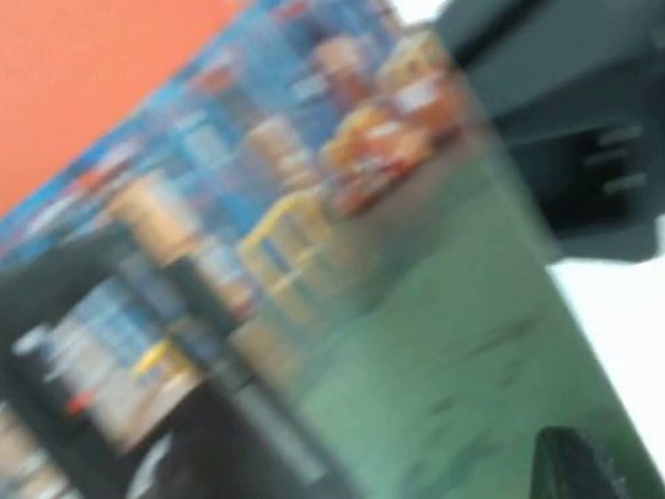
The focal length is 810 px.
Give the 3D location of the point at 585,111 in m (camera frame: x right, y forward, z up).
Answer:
(0.042, 0.136, 0.023)

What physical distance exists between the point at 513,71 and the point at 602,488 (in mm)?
75

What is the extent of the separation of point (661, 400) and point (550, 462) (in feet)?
0.675

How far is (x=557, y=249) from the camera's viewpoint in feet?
0.522

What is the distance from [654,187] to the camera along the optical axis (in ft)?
0.483

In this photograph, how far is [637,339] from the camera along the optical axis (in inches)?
11.04

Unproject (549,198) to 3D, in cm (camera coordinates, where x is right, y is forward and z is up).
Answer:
(4.2, 15.6, 1.0)

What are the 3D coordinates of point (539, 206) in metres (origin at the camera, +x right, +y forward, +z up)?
(0.040, 0.157, 0.008)

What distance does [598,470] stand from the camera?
95mm

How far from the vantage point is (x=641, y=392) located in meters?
0.276

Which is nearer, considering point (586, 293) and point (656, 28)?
point (656, 28)

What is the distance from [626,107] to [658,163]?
16 mm

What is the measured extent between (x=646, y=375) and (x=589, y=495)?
208 mm

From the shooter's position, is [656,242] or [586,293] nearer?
[656,242]

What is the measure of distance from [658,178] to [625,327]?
0.144 metres

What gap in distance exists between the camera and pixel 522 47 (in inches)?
5.45

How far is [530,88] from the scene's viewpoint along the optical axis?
13.5cm

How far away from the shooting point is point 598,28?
129 mm

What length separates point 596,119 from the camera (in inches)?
5.37

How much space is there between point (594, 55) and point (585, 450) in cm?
6.3
